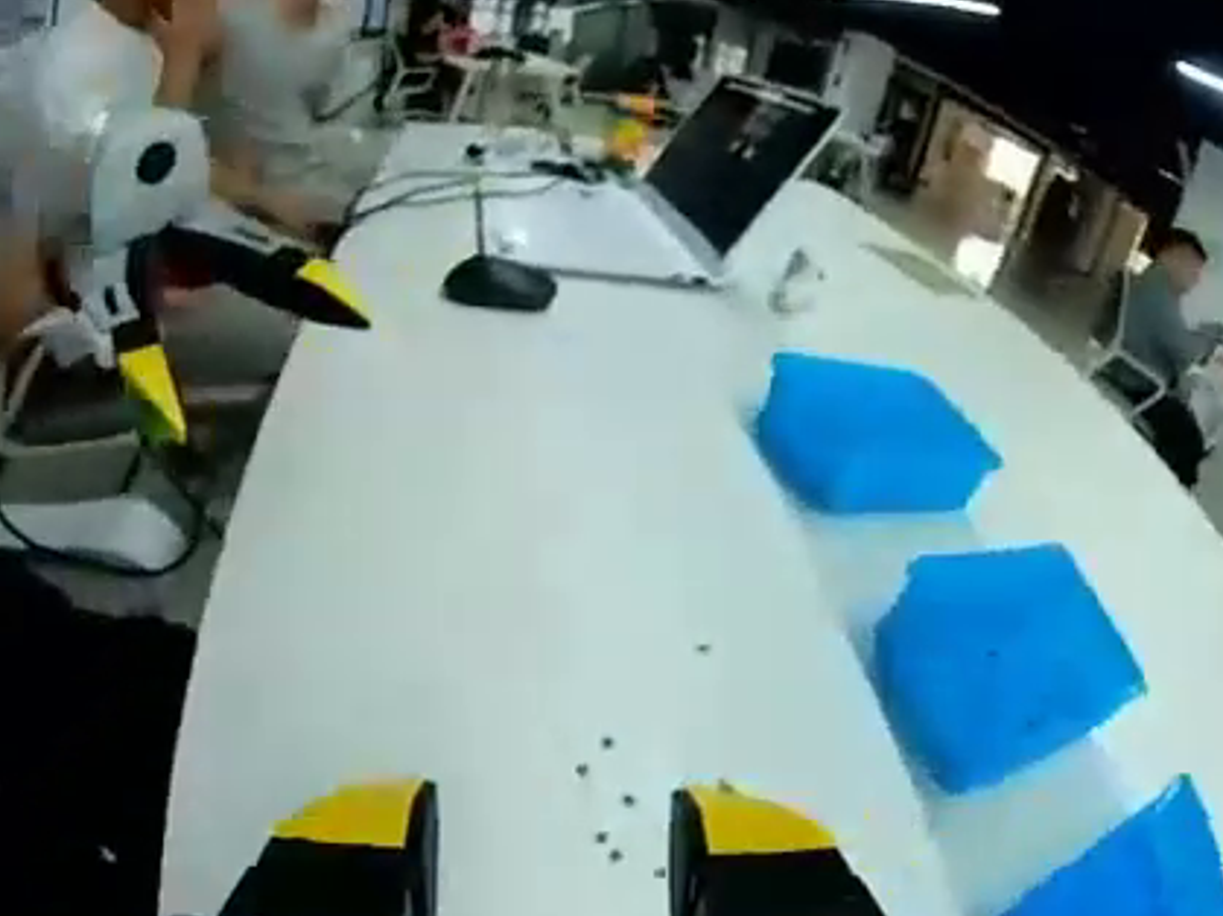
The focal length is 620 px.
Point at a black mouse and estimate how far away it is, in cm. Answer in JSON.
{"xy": [488, 281], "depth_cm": 50.6}
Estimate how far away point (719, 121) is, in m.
0.695
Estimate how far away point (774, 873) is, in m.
0.076
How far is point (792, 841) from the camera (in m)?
0.082
